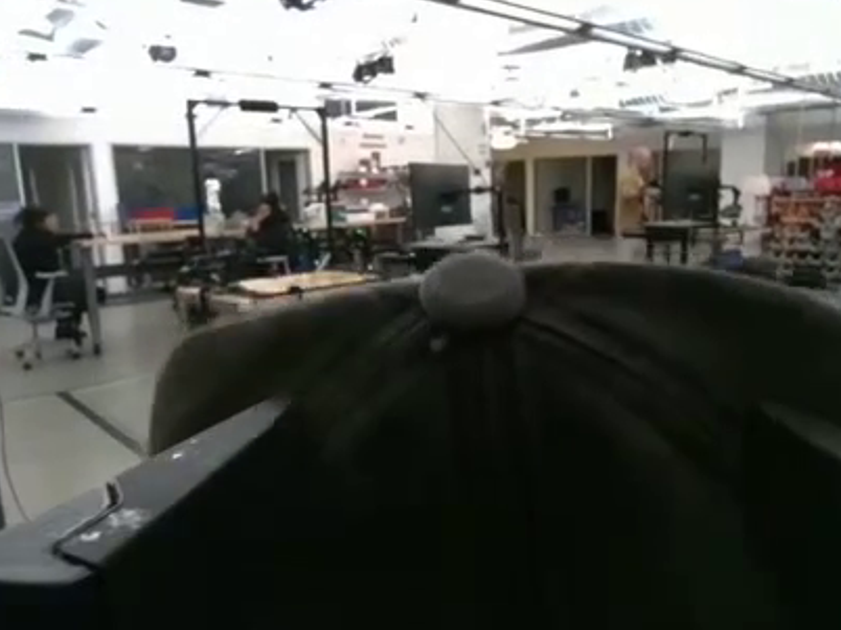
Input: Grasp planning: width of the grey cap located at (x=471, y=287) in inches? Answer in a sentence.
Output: My estimate is 0.6in.
